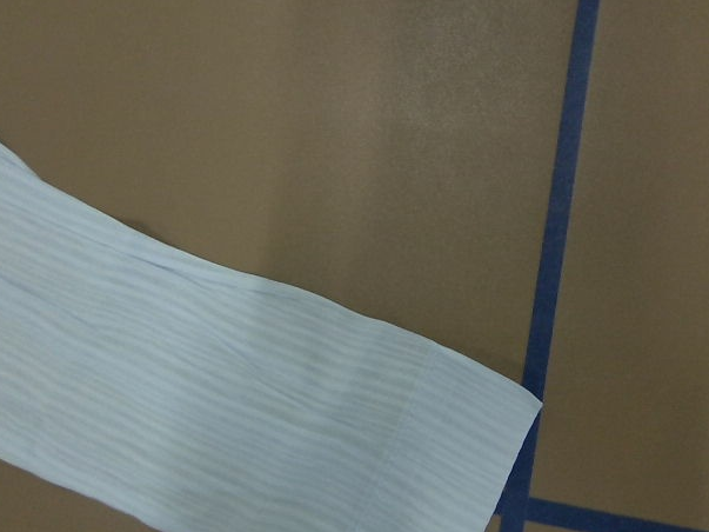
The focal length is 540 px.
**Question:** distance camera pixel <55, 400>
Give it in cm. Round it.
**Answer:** ~25 centimetres

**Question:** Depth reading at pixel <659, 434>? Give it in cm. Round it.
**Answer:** ~23 centimetres

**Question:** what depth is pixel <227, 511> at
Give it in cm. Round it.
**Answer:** ~24 centimetres

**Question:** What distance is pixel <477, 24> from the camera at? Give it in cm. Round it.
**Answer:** ~26 centimetres

